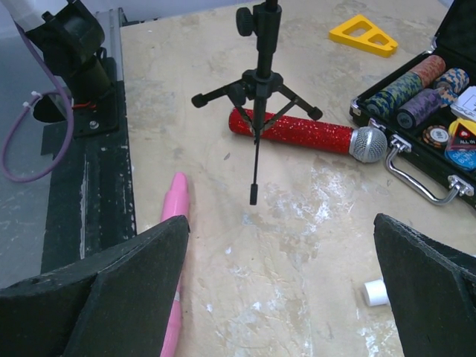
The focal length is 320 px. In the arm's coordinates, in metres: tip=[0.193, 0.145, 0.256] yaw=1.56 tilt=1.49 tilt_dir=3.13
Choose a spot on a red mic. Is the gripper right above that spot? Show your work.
Red mic: at (296, 133)
Going straight down, the gripper lands at: (284, 352)
Gap right in the image ≈ 0.018 m
Gap up in the image ≈ 0.276 m
Image right, in the arm's axes = (cos(yaw), sin(yaw)) = (cos(1.56), sin(1.56)) = (0.011, 1.000)
Image up, in the arm's axes = (-sin(yaw), cos(yaw)) = (-1.000, 0.011)
Move = gap right × image right + gap up × image up = 0.018 × (0.011, 1.000) + 0.276 × (-1.000, 0.011) = (-0.276, 0.021) m
New position = tip + move = (0.193, 0.145) + (-0.276, 0.021) = (-0.083, 0.166) m
Distance to move = √((-0.276)² + 0.021²) = 0.277 m
Lined up (within 0.02 m)? 0.277 ≥ 0.02, so no
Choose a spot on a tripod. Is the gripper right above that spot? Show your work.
Tripod: at (257, 82)
Going straight down, the gripper lands at: (284, 352)
Gap right in the image ≈ -0.023 m
Gap up in the image ≈ 0.204 m
Image right, in the arm's axes = (cos(yaw), sin(yaw)) = (cos(1.56), sin(1.56)) = (0.011, 1.000)
Image up, in the arm's axes = (-sin(yaw), cos(yaw)) = (-1.000, 0.011)
Move = gap right × image right + gap up × image up = -0.023 × (0.011, 1.000) + 0.204 × (-1.000, 0.011) = (-0.204, -0.021) m
New position = tip + move = (0.193, 0.145) + (-0.204, -0.021) = (-0.011, 0.124) m
Distance to move = √((-0.204)² + (-0.021)²) = 0.205 m
Lined up (within 0.02 m)? 0.205 ≥ 0.02, so no
